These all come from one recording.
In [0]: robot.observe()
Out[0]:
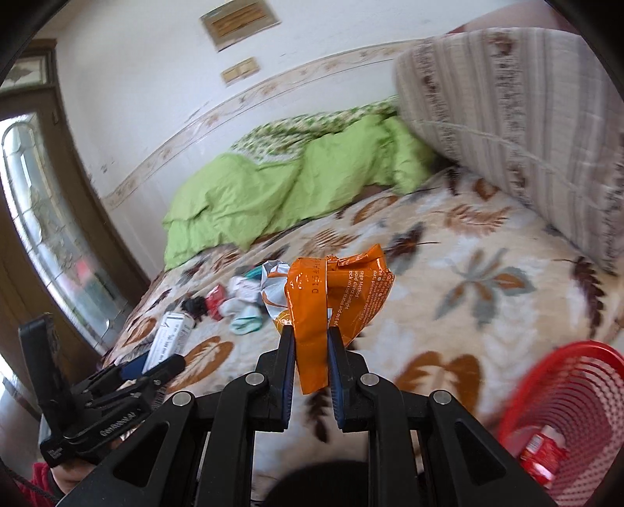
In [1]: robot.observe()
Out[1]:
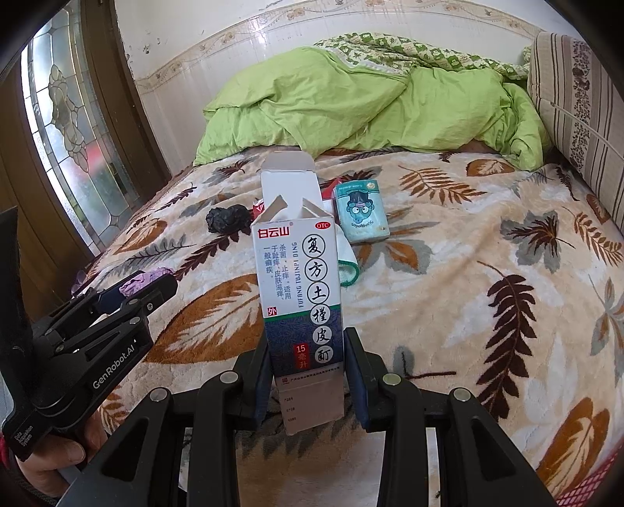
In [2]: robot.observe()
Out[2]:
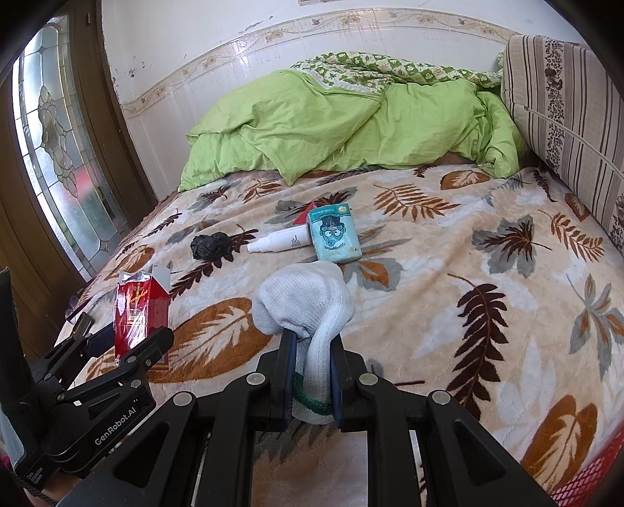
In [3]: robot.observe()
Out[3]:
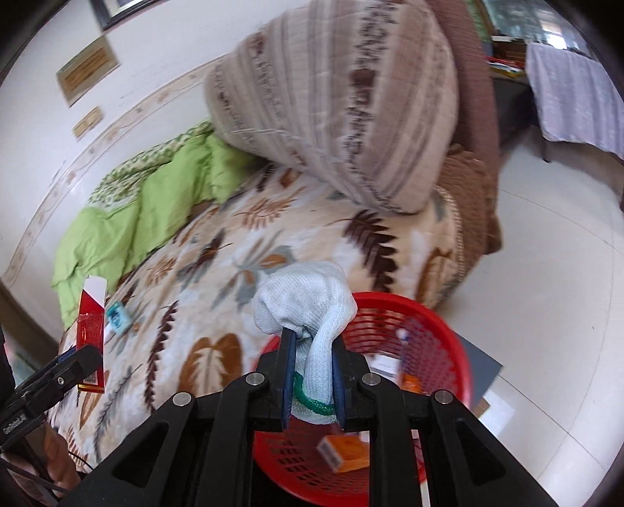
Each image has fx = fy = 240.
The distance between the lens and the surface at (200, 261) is 49.3 centimeters.
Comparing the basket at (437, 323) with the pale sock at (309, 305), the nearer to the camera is the pale sock.
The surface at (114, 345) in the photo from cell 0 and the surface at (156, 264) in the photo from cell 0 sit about 82.0 centimeters from each other.
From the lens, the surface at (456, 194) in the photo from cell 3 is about 32.8 centimeters away.
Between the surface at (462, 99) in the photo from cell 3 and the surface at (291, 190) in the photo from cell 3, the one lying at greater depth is the surface at (291, 190) in the photo from cell 3.
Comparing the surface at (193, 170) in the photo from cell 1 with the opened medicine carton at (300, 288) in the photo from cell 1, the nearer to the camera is the opened medicine carton at (300, 288) in the photo from cell 1.
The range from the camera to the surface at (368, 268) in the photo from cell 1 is 24.8 centimeters.
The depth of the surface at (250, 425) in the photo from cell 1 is 6.6 centimeters.
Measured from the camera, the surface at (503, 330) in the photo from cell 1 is 15.0 centimeters away.
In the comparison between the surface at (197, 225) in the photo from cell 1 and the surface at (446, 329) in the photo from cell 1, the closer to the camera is the surface at (446, 329) in the photo from cell 1.
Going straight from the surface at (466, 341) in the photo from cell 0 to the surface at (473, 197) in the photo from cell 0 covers 41.1 centimeters.
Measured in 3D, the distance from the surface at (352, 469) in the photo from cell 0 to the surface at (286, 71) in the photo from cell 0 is 125.2 centimeters.
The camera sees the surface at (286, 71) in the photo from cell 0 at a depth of 79.5 centimeters.
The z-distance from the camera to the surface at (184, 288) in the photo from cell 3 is 43.6 centimeters.
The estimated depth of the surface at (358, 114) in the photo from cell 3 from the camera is 21.3 centimeters.
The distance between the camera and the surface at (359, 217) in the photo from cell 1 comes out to 26.9 centimeters.
